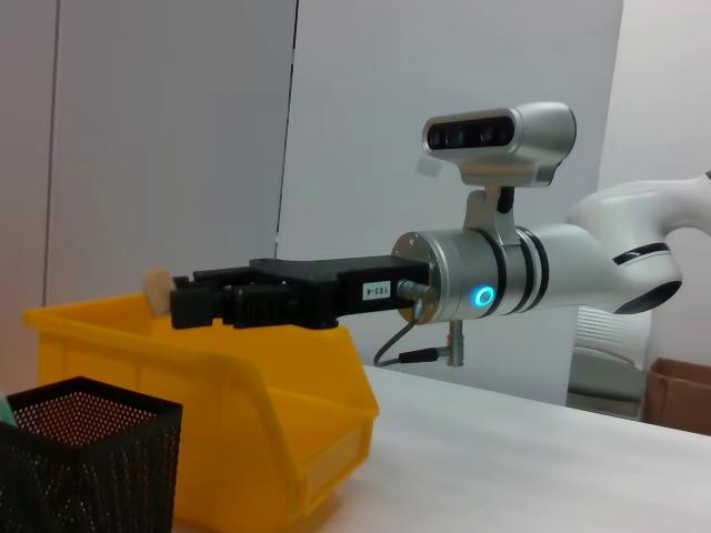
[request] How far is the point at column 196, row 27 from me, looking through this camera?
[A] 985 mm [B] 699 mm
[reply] B
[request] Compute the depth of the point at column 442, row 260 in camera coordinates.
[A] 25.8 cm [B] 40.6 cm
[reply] B
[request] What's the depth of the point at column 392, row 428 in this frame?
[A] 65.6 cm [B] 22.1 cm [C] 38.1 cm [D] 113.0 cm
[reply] A
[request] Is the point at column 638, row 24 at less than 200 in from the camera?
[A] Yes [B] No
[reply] A
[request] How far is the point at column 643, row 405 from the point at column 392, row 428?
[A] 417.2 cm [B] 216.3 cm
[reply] B
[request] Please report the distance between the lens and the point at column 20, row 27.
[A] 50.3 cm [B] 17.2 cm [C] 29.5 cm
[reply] A
